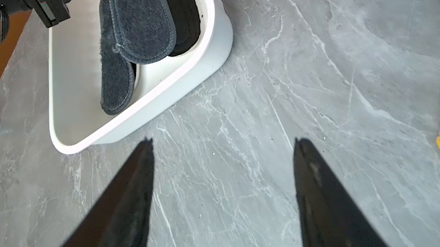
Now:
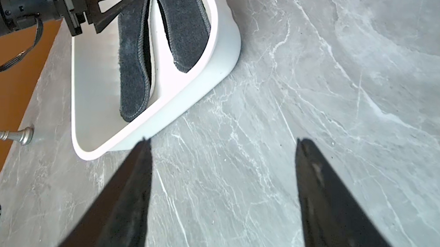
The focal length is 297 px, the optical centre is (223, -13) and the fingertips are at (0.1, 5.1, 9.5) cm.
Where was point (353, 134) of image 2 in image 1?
[345, 128]
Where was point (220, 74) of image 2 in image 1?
[211, 68]
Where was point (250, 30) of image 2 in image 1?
[242, 24]
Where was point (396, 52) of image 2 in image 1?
[387, 51]
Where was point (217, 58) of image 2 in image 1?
[209, 53]
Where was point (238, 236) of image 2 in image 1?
[226, 229]
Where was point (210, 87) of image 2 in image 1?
[200, 80]
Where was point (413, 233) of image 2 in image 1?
[401, 223]
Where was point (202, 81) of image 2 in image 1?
[194, 75]
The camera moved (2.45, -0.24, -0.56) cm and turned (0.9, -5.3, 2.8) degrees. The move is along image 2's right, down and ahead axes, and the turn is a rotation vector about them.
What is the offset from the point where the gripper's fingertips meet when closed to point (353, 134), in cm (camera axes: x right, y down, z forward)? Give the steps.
In image 1: (345, 128)
Lens distortion: small
Corrected for the turn = (345, 128) rotated by (-0.9, 5.3, -2.8) degrees = (387, 133)
Disparity in x = 387 − 353 = 34 px
Pixels from centre = 387 − 223 = 164 px
Depth = (focal length × move right − pixels from centre × move ahead) ÷ disparity = (297 × 2.45 − 164 × (-0.56)) ÷ 34 = (727.65 − (-91.84)) ÷ 34 = 819.49 ÷ 34 = 24.1 cm
Right of the camera ≈ 10.6 cm
Down from the camera ≈ 11.1 cm
Offset = (right, down, depth) − fingertips = (10.6, 11.1, 24.1) − (0.1, 5.1, 9.5) = (10.5, 6.0, 14.6) cm
Between the fingers? no
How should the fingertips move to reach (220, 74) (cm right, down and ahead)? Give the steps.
In image 1: (211, 68)
Lens distortion: small
Corrected for the turn = (211, 68) rotated by (-0.9, 5.3, -2.8) degrees = (243, 73)
Disparity in x = 243 − 220 = 23 px
Pixels from centre = 243 − 223 = 20 px
Depth = (focal length × move right − pixels from centre × move ahead) ÷ disparity = (297 × 2.45 − 20 × (-0.56)) ÷ 23 = (727.65 − (-11.2)) ÷ 23 = 738.85 ÷ 23 = 32.1 cm
Right of the camera ≈ -0.3 cm
Down from the camera ≈ 8.8 cm
Offset = (right, down, depth) − fingertips = (-0.3, 8.8, 32.1) − (0.1, 5.1, 9.5) = (-0.4, 3.7, 22.6) cm
Between the fingers? no
